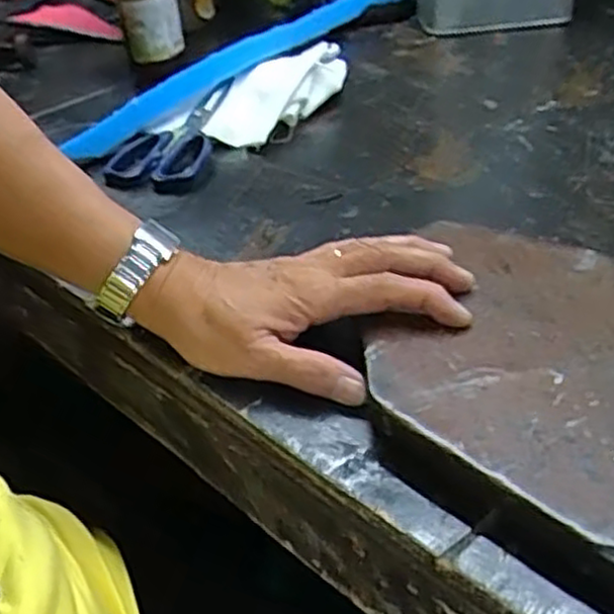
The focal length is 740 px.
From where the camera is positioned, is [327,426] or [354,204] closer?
[327,426]

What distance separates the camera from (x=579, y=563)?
10.69 inches

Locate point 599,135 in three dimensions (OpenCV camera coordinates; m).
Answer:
(0.222, -0.129, 0.592)

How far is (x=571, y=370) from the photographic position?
13.60 inches

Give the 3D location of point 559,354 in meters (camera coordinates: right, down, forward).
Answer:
(0.120, 0.023, 0.358)

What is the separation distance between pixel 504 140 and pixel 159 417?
0.351 metres

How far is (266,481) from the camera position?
1.217ft

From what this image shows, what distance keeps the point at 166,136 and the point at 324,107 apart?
148 millimetres

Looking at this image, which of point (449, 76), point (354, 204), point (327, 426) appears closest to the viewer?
point (327, 426)

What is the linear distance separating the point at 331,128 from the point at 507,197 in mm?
204

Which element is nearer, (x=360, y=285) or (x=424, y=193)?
(x=360, y=285)

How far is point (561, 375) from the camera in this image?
13.49 inches

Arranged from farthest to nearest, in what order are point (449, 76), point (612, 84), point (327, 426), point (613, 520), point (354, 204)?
point (449, 76) > point (612, 84) > point (354, 204) > point (327, 426) > point (613, 520)

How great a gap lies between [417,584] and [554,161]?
0.369 metres

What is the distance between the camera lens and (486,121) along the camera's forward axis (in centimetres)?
64.2

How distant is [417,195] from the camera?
54.3 cm

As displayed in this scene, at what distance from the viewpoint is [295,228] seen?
0.516 m

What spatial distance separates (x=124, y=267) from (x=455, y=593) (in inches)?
9.03

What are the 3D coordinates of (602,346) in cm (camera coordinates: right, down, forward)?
(13.9, 1.9, 35.6)

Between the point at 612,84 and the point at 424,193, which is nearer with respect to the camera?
the point at 424,193

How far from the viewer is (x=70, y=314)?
0.481m

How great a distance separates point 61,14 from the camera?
1.046m

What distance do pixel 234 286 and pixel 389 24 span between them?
591mm
